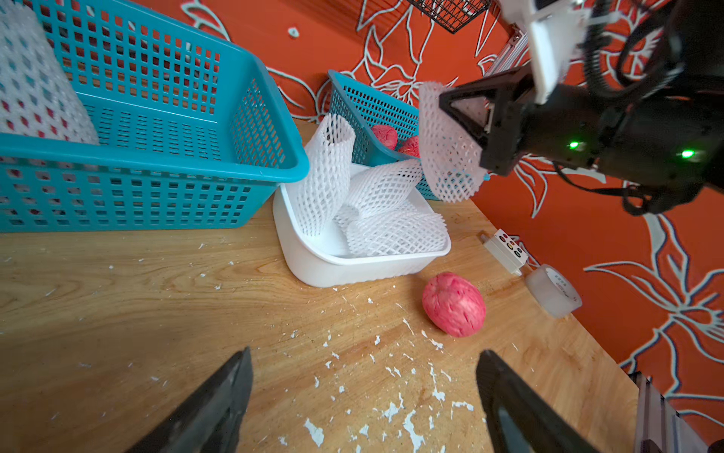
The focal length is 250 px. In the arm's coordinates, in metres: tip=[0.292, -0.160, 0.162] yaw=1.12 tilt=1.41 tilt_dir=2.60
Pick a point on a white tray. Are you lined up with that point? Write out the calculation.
White tray: pixel (353, 270)
Where the gripper would land, going straight down: below the image
Offset right in the image ≈ 0.037 m
Offset up in the image ≈ 0.139 m
Image right, in the arm's axes = (cos(yaw), sin(yaw)) = (cos(1.12), sin(1.12)) = (0.436, 0.900)
Image up, in the arm's axes = (-sin(yaw), cos(yaw)) = (-0.900, 0.436)
Move = offset right · image right + offset up · image up = 0.037 · (0.436, 0.900) + 0.139 · (-0.900, 0.436) = (-0.109, 0.094) m
New position = tip + move = (0.292, -0.160) + (-0.109, 0.094) = (0.183, -0.066) m
Length of the move = √((-0.109)² + 0.094²) = 0.144 m
Lined up (within 0.02 m)? 0.144 ≥ 0.02, so no
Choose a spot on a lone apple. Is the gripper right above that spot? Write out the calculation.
Lone apple: pixel (454, 304)
Where the gripper would land, going straight down: below the image
Offset right in the image ≈ 0.163 m
Offset up in the image ≈ 0.133 m
Image right, in the arm's axes = (cos(yaw), sin(yaw)) = (cos(1.12), sin(1.12)) = (0.436, 0.900)
Image up, in the arm's axes = (-sin(yaw), cos(yaw)) = (-0.900, 0.436)
Move = offset right · image right + offset up · image up = 0.163 · (0.436, 0.900) + 0.133 · (-0.900, 0.436) = (-0.049, 0.205) m
New position = tip + move = (0.292, -0.160) + (-0.049, 0.205) = (0.243, 0.045) m
Length of the move = √((-0.049)² + 0.205²) = 0.211 m
Lined up (within 0.02 m)? 0.211 ≥ 0.02, so no
